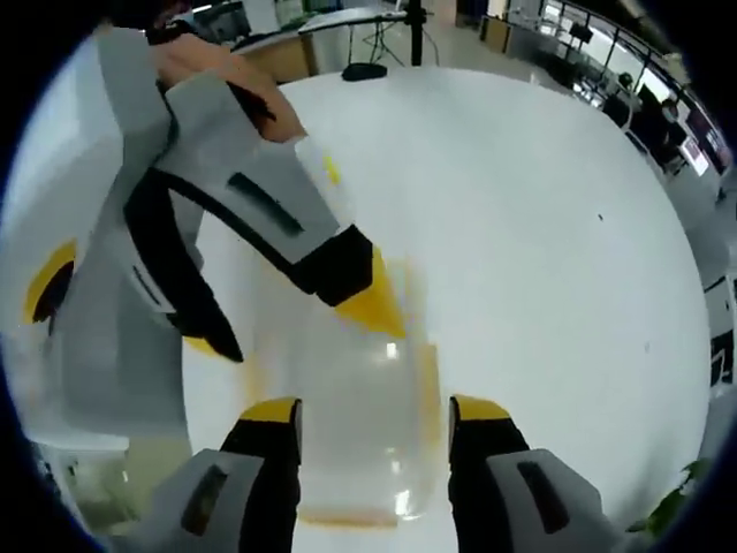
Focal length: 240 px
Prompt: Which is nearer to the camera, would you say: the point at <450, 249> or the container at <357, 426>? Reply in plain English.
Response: Between the point at <450, 249> and the container at <357, 426>, the one more in the foreground is the container at <357, 426>.

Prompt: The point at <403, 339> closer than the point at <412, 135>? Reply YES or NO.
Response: YES

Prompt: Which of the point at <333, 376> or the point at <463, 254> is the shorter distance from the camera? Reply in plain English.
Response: Checking the point at <333, 376> against the point at <463, 254>, the one with less depth is the point at <333, 376>.

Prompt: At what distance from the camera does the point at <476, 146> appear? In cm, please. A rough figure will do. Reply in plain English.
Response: From the lens, the point at <476, 146> is about 29 centimetres away.

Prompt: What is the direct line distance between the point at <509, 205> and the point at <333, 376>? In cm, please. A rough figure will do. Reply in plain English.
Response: The distance separating the point at <509, 205> and the point at <333, 376> is roughly 27 centimetres.

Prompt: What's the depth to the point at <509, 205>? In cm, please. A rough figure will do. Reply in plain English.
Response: From the viewpoint of this photo, the point at <509, 205> is 25 centimetres away.

